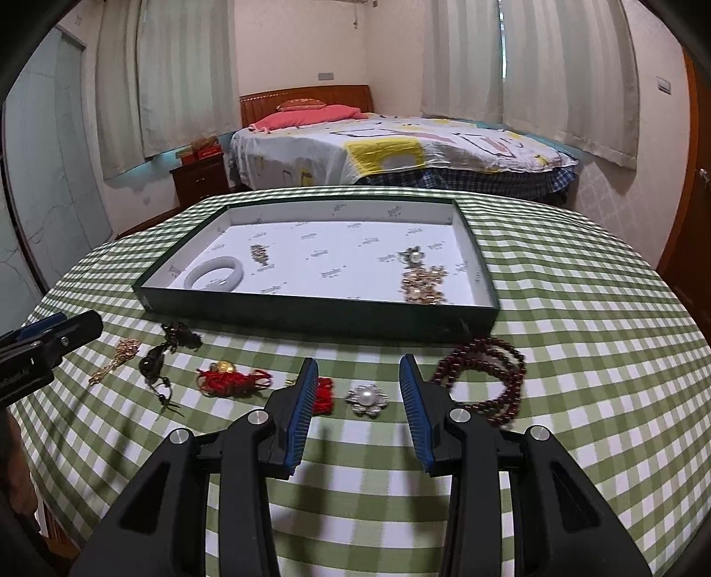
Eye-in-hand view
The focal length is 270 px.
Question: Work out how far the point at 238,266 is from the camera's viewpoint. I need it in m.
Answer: I'd say 0.263m.

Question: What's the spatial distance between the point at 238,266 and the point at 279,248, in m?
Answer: That's roughly 0.060m.

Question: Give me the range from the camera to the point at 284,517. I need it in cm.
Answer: 9.9cm.

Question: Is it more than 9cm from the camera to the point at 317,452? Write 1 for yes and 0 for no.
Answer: 1

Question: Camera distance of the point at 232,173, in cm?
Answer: Maybe 212.2cm.

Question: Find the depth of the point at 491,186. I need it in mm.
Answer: The camera is 819mm from the point at 491,186.

